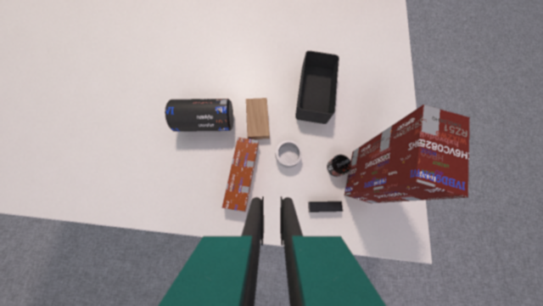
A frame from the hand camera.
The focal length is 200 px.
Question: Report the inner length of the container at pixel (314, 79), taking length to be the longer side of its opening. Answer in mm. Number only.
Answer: 146

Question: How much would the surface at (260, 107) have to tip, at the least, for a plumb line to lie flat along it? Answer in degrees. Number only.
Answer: 90

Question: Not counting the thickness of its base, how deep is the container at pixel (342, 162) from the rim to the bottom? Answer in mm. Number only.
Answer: 30

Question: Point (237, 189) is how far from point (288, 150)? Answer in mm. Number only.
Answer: 135

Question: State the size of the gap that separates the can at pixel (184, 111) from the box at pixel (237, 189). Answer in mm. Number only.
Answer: 22

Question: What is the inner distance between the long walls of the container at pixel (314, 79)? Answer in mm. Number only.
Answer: 73

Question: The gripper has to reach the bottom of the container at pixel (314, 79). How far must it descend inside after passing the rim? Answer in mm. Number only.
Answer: 46

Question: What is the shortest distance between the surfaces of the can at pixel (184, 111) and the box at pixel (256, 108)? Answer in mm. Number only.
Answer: 29

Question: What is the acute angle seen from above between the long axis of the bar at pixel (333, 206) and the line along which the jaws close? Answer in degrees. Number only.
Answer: 1

